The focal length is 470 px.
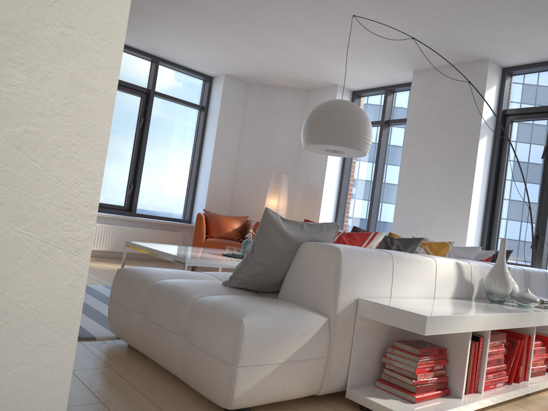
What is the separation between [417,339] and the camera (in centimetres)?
249

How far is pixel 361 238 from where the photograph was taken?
8.85ft

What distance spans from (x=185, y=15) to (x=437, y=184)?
11.6ft

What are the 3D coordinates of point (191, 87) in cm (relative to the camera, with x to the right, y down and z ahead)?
(-132, -189, 758)

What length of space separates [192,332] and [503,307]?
1.76 metres

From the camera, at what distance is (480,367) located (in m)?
2.42

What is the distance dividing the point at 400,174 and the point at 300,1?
99.8 inches

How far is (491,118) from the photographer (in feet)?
18.1

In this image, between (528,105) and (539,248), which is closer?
(539,248)

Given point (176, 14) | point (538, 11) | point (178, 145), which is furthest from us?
point (178, 145)

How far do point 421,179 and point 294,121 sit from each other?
100.0 inches

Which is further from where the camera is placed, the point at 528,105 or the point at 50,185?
the point at 528,105

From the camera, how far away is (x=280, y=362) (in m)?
1.91

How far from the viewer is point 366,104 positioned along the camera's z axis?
729 cm

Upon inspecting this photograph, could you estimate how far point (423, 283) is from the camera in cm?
257

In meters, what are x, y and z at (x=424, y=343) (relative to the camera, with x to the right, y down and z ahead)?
(0.75, 0.68, 2.36)

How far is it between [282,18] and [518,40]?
8.05 feet

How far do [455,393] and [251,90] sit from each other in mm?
6205

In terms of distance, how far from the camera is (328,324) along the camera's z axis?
214 centimetres

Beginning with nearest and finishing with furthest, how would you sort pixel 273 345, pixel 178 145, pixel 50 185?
pixel 50 185 → pixel 273 345 → pixel 178 145

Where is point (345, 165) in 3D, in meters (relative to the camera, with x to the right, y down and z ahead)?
(1.10, -0.62, 7.29)

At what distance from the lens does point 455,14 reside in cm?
450

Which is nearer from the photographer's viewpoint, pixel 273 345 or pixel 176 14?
pixel 273 345
